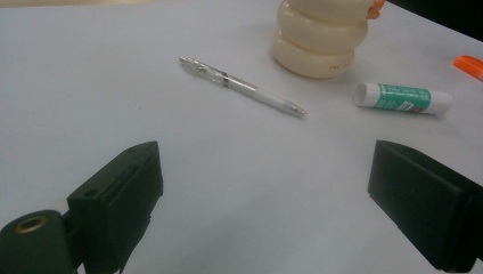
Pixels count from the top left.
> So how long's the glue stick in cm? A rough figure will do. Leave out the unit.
10
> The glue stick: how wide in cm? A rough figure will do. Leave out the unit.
2
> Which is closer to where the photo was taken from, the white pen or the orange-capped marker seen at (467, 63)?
white pen
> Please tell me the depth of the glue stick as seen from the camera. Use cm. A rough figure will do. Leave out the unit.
25
